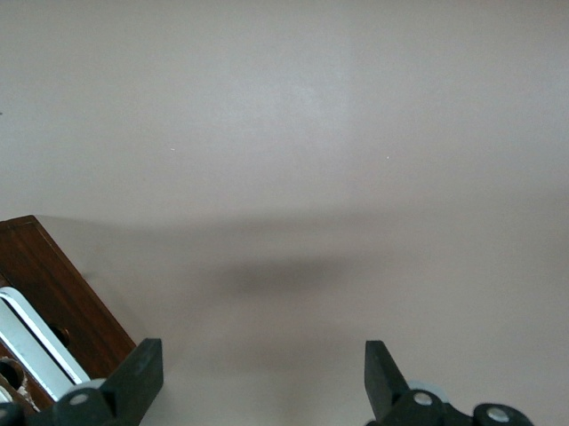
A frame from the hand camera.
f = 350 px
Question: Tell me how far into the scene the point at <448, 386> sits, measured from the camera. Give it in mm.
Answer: 633 millimeters.

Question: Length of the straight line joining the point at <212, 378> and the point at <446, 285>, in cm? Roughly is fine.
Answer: 45 centimeters.

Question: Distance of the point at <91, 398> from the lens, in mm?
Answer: 102 millimeters.

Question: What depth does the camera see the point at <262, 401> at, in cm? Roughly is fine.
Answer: 63 centimeters.

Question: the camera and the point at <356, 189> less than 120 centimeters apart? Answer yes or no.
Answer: Yes.

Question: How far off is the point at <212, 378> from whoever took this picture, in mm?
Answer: 621 millimeters.

